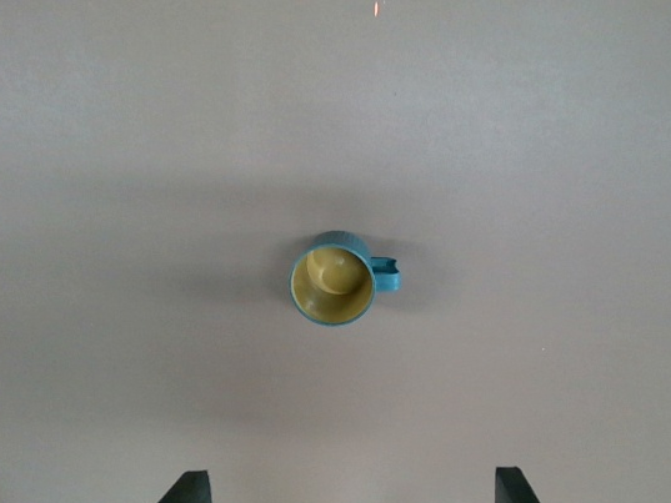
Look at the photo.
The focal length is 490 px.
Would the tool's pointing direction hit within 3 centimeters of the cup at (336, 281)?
Nope.
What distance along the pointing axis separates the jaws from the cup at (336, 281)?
0.387 meters.
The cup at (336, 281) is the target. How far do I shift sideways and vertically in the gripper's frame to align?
Left: 0.040 meters, up: 0.038 meters.
